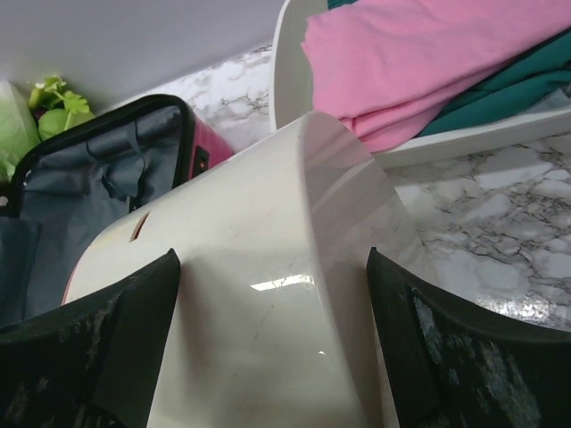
How much farther than point <374, 373> is point <86, 289> from the camera?
(1) 62 mm (2) 109 mm
Answer: 1
Tell me the distance between the camera and point <216, 280>.
(1) 64 mm (2) 283 mm (3) 135 mm (4) 31 mm
Answer: 3
Does point <488, 340> appear deeper in the image than point <556, 194>?
(1) No (2) Yes
Answer: 1
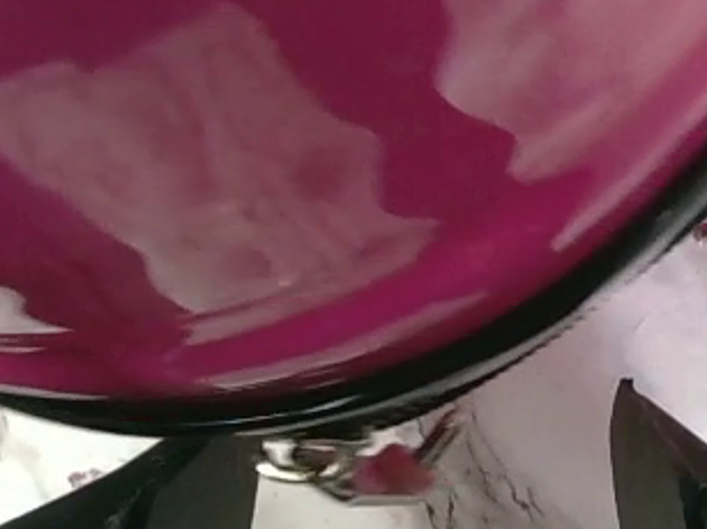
Tell me the distance between the camera and point <26, 470>.
(1) 137 mm (2) 246 mm (3) 444 mm
Answer: 2
